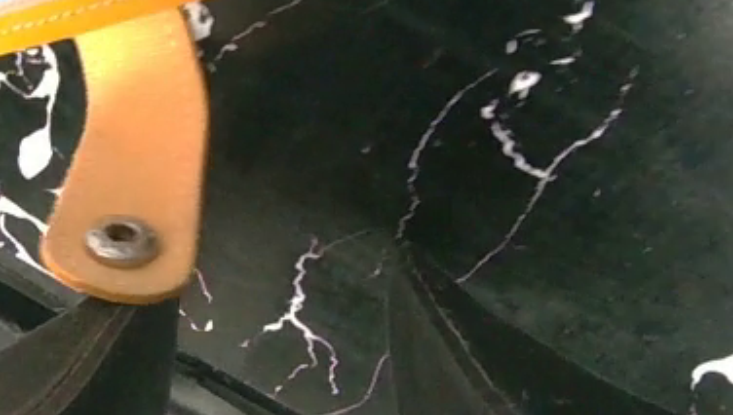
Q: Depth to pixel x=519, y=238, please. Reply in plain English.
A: The estimated depth of pixel x=519, y=238 from the camera is 5.8 inches.
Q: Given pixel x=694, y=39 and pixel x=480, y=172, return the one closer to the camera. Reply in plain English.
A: In the depth comparison of pixel x=694, y=39 and pixel x=480, y=172, the closer one is pixel x=694, y=39.
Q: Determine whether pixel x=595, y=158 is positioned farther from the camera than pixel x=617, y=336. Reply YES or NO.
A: NO
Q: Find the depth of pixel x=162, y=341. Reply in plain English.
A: The scene depth at pixel x=162, y=341 is 5.2 inches.
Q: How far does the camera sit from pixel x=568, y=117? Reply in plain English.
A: Pixel x=568, y=117 appears at a camera distance of 5.1 inches.
